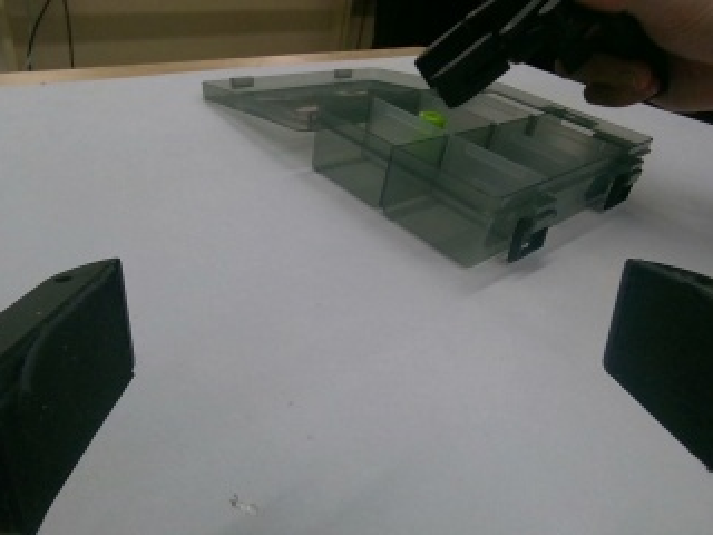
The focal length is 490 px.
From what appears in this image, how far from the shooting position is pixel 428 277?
23.9 centimetres

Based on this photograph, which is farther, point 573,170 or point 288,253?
point 573,170

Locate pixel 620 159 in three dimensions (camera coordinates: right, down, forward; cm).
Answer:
(16.1, -6.6, 30.9)

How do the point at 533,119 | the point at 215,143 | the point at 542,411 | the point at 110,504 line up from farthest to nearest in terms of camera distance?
1. the point at 533,119
2. the point at 215,143
3. the point at 542,411
4. the point at 110,504

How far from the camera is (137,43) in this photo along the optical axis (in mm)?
1420

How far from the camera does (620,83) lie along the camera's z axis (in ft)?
1.015

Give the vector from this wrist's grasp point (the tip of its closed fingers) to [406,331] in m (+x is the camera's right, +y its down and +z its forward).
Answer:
(0.020, 0.024, 0.092)

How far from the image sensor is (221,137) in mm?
330

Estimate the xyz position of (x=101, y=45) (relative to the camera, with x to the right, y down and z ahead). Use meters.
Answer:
(-0.754, -0.656, 1.364)

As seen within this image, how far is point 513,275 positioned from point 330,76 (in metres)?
0.303

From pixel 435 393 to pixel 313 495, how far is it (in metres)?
0.061

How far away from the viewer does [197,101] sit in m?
0.377

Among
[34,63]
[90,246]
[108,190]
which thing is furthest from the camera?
[34,63]

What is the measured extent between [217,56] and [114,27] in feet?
1.114

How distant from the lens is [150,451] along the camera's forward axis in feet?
0.457

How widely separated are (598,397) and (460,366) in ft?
0.177

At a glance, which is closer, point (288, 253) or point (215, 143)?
point (288, 253)

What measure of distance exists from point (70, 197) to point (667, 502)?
0.923 ft

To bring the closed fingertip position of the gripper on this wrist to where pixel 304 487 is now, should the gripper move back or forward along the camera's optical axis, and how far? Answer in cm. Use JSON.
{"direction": "forward", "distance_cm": 2.9}

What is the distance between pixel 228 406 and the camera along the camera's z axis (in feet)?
0.516

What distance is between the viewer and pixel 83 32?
4.320 ft

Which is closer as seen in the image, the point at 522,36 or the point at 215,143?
the point at 522,36

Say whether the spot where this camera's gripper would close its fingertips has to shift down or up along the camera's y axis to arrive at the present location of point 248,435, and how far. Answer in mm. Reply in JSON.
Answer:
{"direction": "down", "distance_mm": 51}

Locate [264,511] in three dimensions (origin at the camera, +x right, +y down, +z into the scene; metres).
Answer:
(-0.026, 0.068, 0.133)

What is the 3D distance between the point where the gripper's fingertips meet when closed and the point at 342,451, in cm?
7.0

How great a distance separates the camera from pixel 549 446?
17.1cm

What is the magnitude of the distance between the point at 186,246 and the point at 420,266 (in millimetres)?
114
